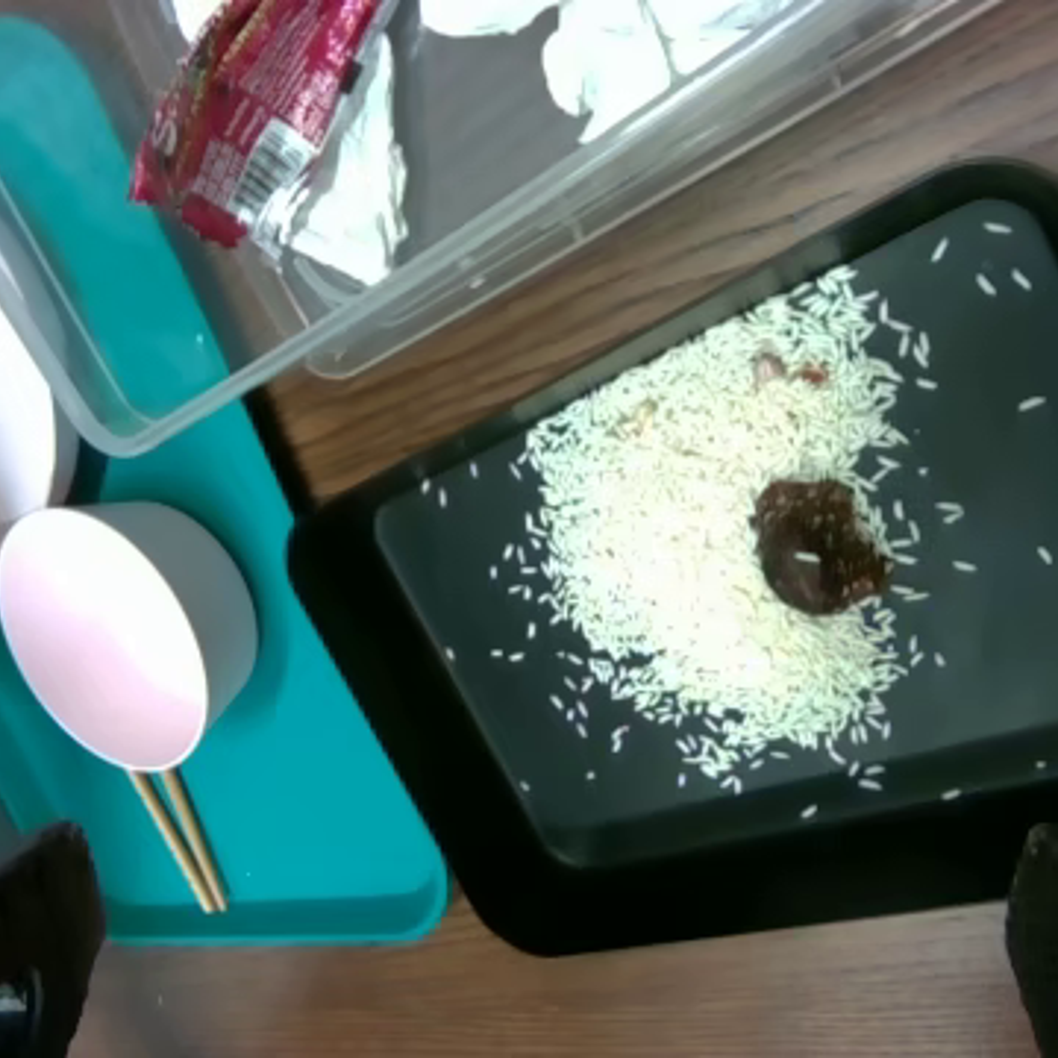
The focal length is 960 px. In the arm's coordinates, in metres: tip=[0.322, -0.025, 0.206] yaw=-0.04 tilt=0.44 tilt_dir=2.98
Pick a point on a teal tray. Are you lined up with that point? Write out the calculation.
Teal tray: at (327, 853)
Where the gripper would land: (863, 403)
Error right in the image ≈ -0.215 m
Error up in the image ≈ -0.244 m
Image right, in the arm's axes = (cos(yaw), sin(yaw)) = (cos(-0.04), sin(-0.04)) = (0.999, -0.040)
Image up, in the arm's axes = (-sin(yaw), cos(yaw)) = (0.040, 0.999)
Move = error right × image right + error up × image up = -0.215 × (0.999, -0.040) + (-0.244) × (0.040, 0.999) = (-0.225, -0.235) m
Goal = tip + move = (0.322, -0.025) + (-0.225, -0.235) = (0.097, -0.260) m
Distance to move = √((-0.225)² + (-0.235)²) = 0.325 m
Lined up (within 0.02 m)? 0.325 ≥ 0.02, so no
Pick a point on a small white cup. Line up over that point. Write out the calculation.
Small white cup: at (124, 598)
Where the gripper would land: (863, 403)
Error right in the image ≈ -0.289 m
Error up in the image ≈ -0.113 m
Image right, in the arm's axes = (cos(yaw), sin(yaw)) = (cos(-0.04), sin(-0.04)) = (0.999, -0.040)
Image up, in the arm's axes = (-sin(yaw), cos(yaw)) = (0.040, 0.999)
Move = error right × image right + error up × image up = -0.289 × (0.999, -0.040) + (-0.113) × (0.040, 0.999) = (-0.293, -0.101) m
Goal = tip + move = (0.322, -0.025) + (-0.293, -0.101) = (0.029, -0.126) m
Distance to move = √((-0.293)² + (-0.101)²) = 0.310 m
Already lined up (within 0.02 m)? 0.310 ≥ 0.02, so no
